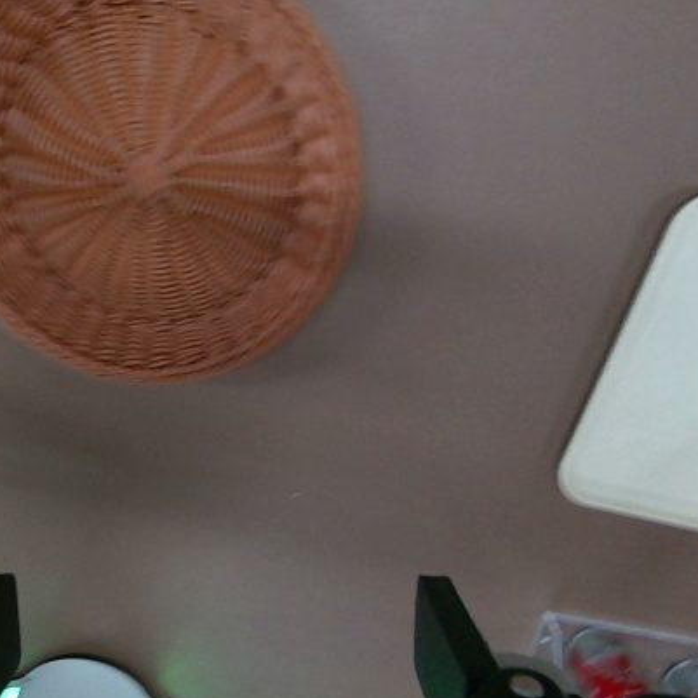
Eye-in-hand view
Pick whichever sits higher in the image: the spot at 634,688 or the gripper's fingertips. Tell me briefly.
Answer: The gripper's fingertips are higher in the image.
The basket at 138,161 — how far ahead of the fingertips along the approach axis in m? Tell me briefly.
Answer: 0.346 metres or so.
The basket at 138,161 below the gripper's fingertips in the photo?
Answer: No.
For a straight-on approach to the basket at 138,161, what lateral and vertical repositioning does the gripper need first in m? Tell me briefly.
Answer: The move is 0.082 metres left and 0.146 metres up.
